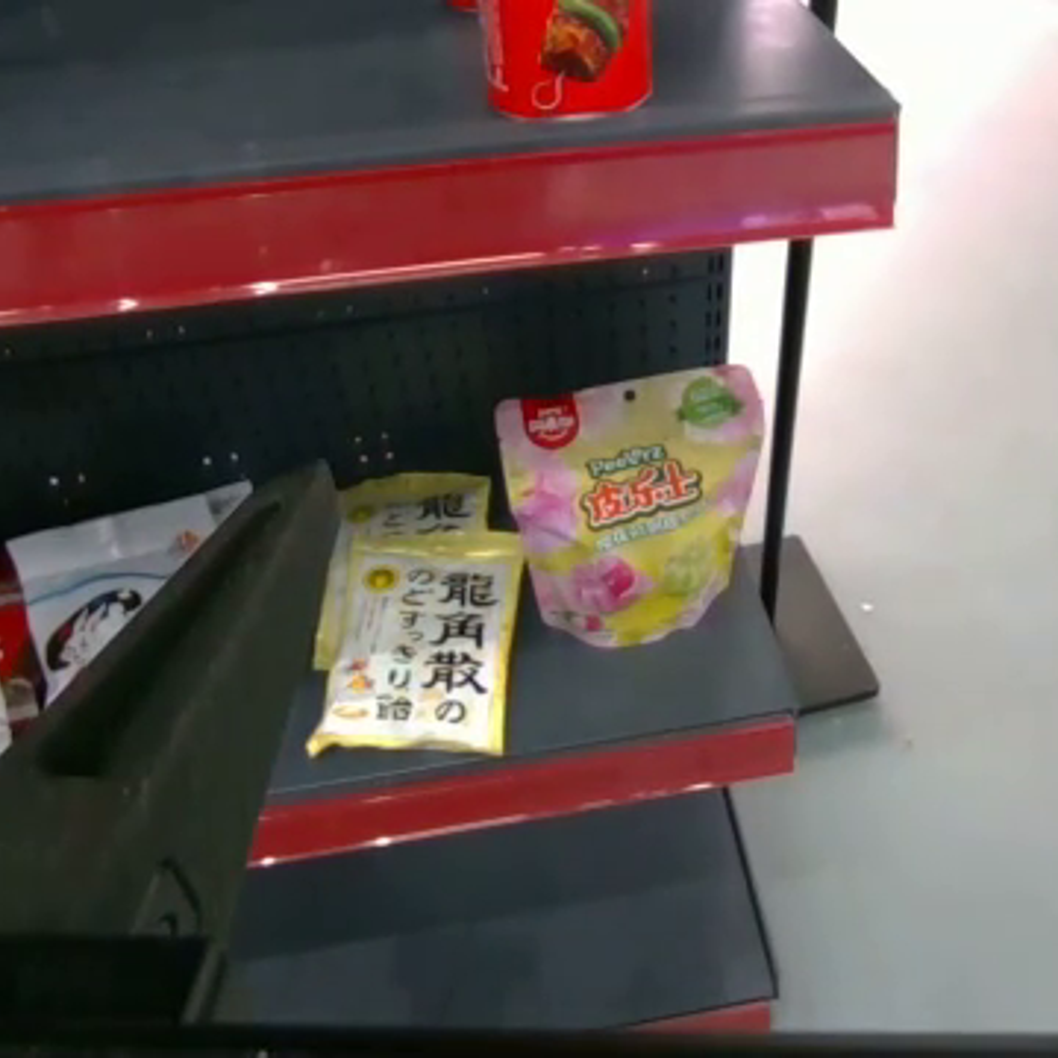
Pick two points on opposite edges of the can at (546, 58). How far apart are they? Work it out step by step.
Actual size ≈ 6.0 cm
Edges: (486, 58), (650, 58)
Size in pixels = 650 − 486 = 164 px
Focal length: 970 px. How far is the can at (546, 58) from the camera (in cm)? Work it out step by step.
Depth = focal length × actual size ÷ size in pixels = 970 × 6.0 ÷ 164 = 35.5 cm
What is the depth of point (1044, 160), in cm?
225.4
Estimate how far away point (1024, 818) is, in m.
1.19
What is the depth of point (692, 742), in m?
0.66
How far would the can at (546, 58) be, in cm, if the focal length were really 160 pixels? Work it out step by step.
Depth = focal length × actual size ÷ size in pixels = 160 × 6.0 ÷ 164 = 5.9 cm
